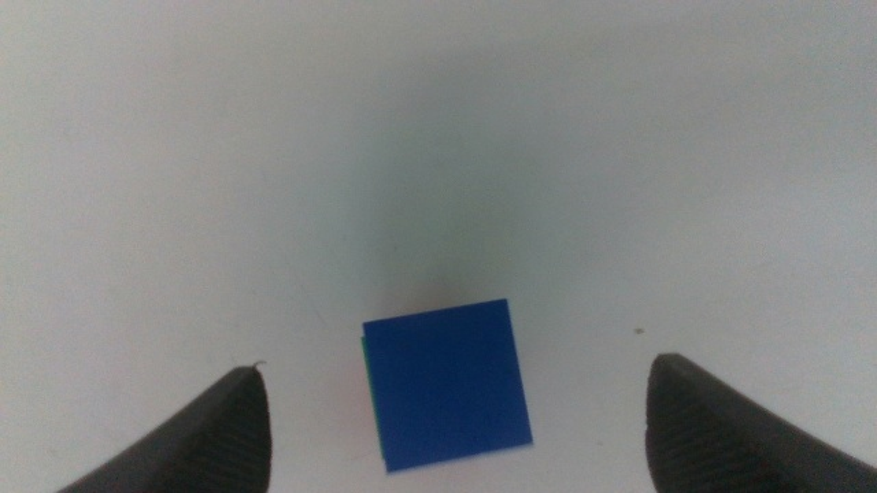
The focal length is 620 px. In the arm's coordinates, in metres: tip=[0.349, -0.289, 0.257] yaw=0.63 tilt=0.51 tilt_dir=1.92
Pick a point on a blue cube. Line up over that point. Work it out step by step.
Blue cube: pixel (440, 354)
Where the gripper would land: (407, 368)
Error right in the picture ≈ 0.012 m
Error up in the picture ≈ 0.005 m
Picture right, in the arm's axes = (cos(yaw), sin(yaw)) = (cos(0.63), sin(0.63)) = (0.808, 0.589)
Picture up, in the arm's axes = (-sin(yaw), cos(yaw)) = (-0.589, 0.808)
Move = error right · picture right + error up · picture up = 0.012 · (0.808, 0.589) + 0.005 · (-0.589, 0.808) = (0.007, 0.011) m
Target = tip + move = (0.349, -0.289) + (0.007, 0.011) = (0.356, -0.278) m
Distance to move = √(0.007² + 0.011²) = 0.013 m
Lined up already (within 0.02 m)? 0.013 < 0.02, so yes
